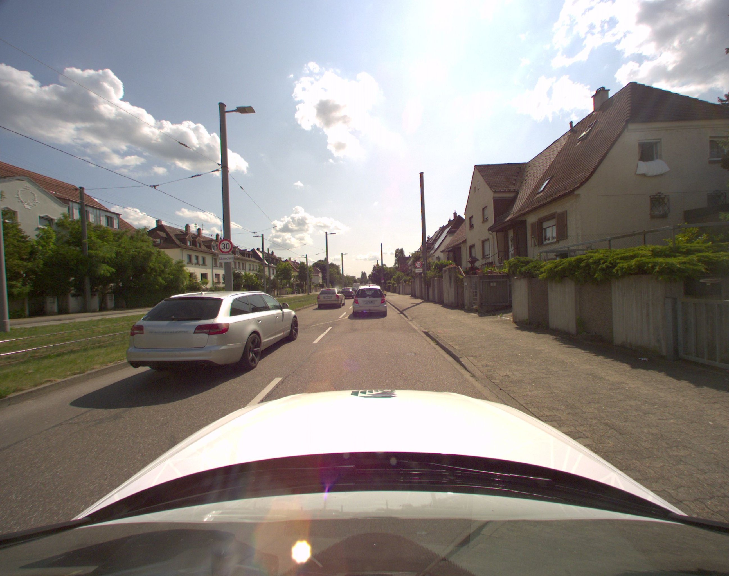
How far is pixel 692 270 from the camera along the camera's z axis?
4.34 meters

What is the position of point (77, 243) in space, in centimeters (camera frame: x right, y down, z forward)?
(-2644, -379, 2471)

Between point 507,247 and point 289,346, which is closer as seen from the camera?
point 289,346

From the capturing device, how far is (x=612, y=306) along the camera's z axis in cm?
557

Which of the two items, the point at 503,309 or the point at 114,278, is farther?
the point at 114,278

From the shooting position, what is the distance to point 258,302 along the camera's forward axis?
236 inches

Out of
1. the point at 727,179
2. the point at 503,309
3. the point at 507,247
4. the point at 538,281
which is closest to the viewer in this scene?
the point at 727,179

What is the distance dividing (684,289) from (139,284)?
3765 centimetres

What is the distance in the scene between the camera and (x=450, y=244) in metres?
32.9

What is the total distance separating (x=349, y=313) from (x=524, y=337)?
10150mm

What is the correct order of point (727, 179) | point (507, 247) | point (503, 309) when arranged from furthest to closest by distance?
1. point (507, 247)
2. point (503, 309)
3. point (727, 179)

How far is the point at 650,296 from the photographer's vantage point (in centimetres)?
479

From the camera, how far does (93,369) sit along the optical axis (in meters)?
4.83

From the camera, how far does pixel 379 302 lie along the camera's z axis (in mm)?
13278

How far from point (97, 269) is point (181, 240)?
22.9 meters

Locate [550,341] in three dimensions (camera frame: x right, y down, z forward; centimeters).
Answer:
(411, 124, 620)

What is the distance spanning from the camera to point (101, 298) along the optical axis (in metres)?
25.4

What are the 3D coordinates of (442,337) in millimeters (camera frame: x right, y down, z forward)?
(1932, 1354, 7254)

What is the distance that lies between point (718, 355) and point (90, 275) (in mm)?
35896

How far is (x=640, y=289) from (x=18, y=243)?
1345 inches

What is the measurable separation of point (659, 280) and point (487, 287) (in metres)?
7.92

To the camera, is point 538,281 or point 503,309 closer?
point 538,281

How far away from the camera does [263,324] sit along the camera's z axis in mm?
5761
